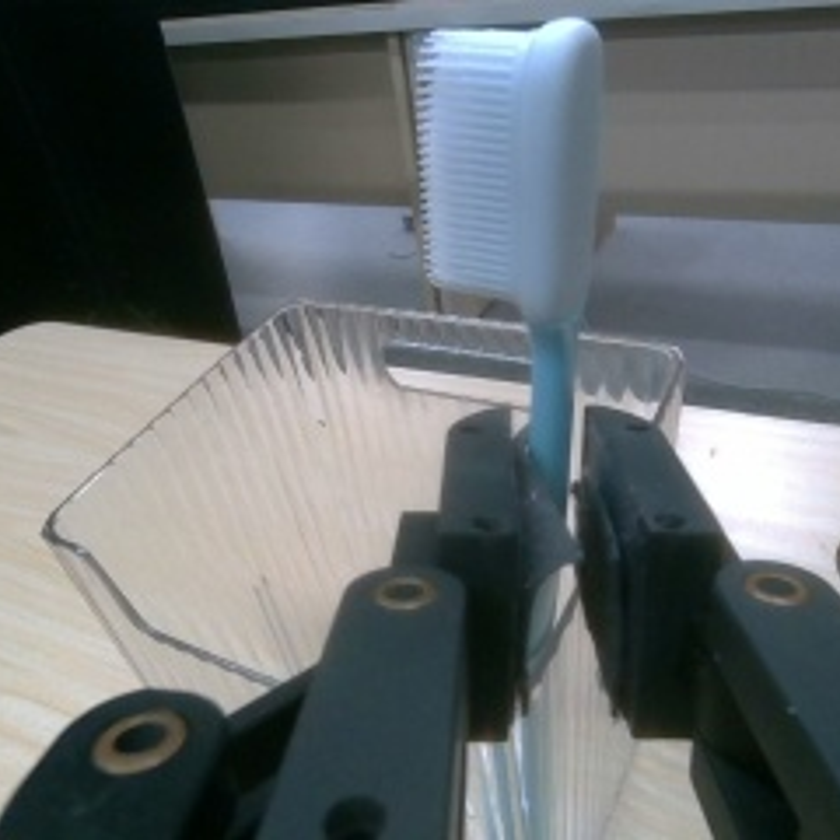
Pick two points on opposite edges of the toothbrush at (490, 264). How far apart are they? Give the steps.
Actual size ≈ 1.9 cm
Edge pixels: (428, 264), (589, 264)
Size in pixels = 589 - 428 = 161 px
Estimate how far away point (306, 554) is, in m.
0.224
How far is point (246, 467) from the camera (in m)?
0.199
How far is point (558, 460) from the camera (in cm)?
9.8
